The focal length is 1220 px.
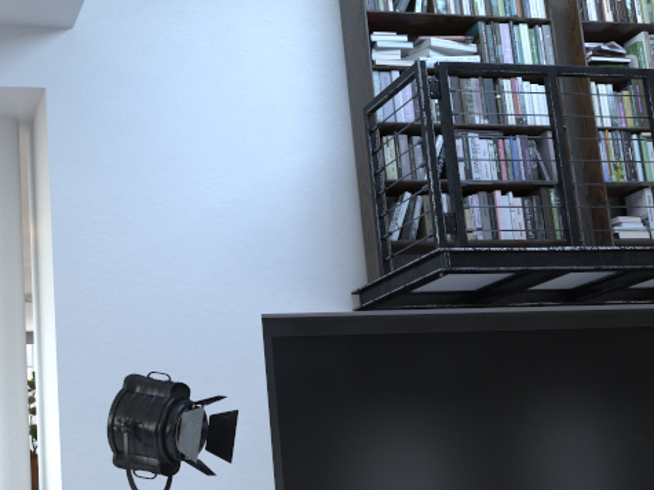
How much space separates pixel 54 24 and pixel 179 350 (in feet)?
5.42

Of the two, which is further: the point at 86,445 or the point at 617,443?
the point at 617,443

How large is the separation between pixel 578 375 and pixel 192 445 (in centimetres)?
255

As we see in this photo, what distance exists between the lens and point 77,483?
207 inches

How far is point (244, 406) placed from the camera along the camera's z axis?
5.61m

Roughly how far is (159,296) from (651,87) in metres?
2.42

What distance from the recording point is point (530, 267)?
17.1 feet

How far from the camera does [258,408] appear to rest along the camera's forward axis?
564 cm

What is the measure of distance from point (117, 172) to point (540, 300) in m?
2.20

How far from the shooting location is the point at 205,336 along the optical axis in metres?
5.62

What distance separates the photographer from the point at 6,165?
5.89 m

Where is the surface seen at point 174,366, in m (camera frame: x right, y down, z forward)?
(-0.70, 0.56, 5.54)

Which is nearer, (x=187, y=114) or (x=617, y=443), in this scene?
(x=187, y=114)

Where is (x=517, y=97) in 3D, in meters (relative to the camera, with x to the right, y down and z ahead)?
(0.94, -0.74, 6.19)

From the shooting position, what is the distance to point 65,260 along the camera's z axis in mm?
5466

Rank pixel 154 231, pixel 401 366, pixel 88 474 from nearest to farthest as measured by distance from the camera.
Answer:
pixel 88 474, pixel 154 231, pixel 401 366

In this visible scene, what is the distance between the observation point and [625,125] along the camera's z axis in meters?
6.38

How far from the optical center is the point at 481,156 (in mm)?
6064

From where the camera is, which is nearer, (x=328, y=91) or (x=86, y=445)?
(x=86, y=445)

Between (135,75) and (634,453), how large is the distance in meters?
3.16

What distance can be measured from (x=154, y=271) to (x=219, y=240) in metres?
0.36

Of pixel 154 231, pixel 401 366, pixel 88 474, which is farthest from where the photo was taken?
pixel 401 366

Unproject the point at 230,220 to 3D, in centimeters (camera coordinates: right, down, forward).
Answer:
(-46, -11, 580)
